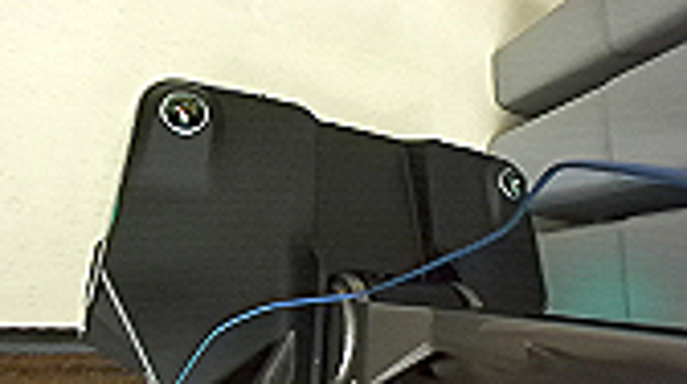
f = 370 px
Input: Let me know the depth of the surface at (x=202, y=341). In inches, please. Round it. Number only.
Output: 15
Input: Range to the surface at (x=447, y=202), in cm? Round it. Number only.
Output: 59
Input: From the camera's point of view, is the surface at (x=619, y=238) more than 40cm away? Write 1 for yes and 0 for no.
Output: 1
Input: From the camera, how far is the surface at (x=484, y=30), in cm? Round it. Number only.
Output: 111
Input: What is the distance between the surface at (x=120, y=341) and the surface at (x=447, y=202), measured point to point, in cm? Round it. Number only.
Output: 46
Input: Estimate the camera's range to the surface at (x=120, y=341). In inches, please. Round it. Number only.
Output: 14
